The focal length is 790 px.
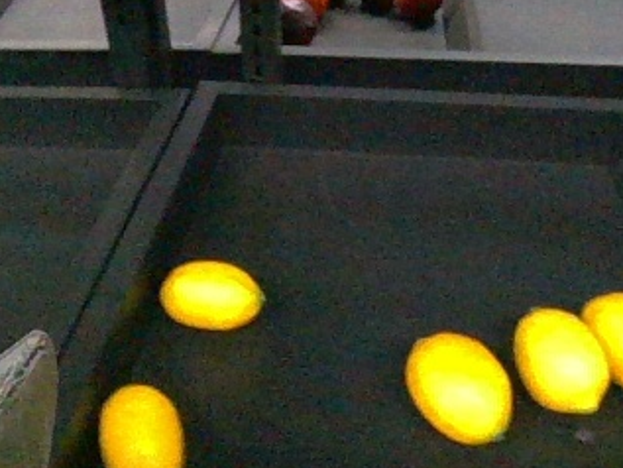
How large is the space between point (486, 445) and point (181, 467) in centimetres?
22.0

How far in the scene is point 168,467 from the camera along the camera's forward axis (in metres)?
0.53

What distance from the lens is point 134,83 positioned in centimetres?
87.7

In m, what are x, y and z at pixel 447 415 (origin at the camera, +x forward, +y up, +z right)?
(0.564, -0.129, 0.096)

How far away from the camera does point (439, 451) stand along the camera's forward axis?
57.8 cm

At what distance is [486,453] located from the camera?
0.57 m

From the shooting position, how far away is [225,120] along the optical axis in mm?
893

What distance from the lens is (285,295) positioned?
0.72m

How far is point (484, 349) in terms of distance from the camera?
23.69 inches

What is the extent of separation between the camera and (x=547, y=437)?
584 mm

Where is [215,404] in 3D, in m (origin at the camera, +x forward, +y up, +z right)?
(0.616, -0.131, -0.075)

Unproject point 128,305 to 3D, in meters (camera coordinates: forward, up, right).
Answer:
(0.623, -0.056, -0.144)

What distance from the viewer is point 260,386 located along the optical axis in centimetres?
63.1
